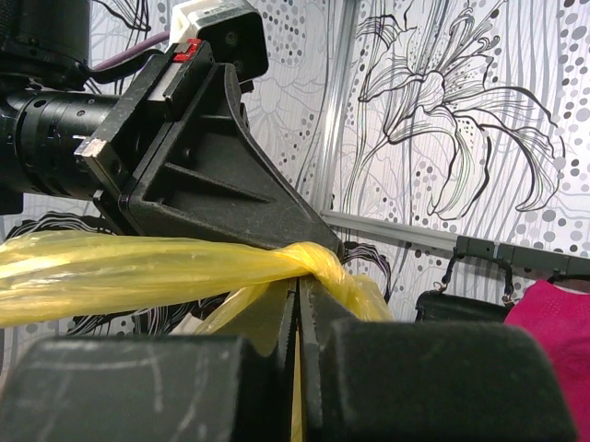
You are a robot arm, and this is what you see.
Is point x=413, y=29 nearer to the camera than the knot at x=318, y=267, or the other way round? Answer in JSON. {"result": "knot at x=318, y=267"}
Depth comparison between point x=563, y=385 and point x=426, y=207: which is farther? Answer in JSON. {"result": "point x=426, y=207"}
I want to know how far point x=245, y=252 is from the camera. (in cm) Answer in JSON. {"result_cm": 12.0}
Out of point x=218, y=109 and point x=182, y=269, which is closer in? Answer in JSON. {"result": "point x=182, y=269"}
